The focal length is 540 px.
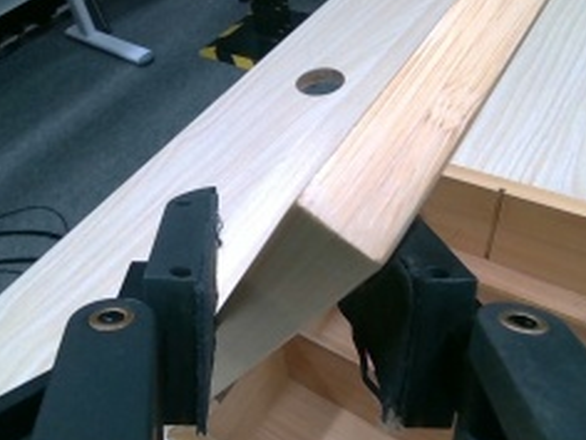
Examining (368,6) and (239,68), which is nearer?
(368,6)

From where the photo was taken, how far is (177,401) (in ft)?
0.262

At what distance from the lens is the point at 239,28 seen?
192.1 centimetres

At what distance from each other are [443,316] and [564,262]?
29.6 centimetres

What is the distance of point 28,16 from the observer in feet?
7.070

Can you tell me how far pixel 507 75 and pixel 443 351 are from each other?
50.5cm

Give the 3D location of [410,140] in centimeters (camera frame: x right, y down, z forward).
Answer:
(1.6, -1.1, 7.5)

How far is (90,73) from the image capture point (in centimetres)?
190.8

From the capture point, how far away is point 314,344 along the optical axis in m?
0.293

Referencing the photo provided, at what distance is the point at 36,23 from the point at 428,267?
2.535m

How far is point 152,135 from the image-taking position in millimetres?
1603

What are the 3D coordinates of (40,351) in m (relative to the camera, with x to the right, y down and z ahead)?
(-0.184, 0.096, 0.378)

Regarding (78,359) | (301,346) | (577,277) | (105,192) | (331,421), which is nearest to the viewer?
(78,359)

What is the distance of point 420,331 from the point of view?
0.081 meters

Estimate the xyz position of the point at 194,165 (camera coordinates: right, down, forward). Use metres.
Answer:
(-0.093, -0.051, 0.500)

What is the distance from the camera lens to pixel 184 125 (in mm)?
1616

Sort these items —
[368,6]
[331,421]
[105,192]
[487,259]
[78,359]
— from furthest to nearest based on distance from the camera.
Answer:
[105,192] > [368,6] > [487,259] > [331,421] > [78,359]

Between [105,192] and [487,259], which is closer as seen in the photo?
[487,259]

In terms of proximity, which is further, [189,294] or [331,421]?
[331,421]

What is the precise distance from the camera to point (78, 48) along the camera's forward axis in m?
2.055

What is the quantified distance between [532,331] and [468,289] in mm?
10

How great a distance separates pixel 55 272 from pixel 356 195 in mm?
415

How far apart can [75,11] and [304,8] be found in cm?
87.9
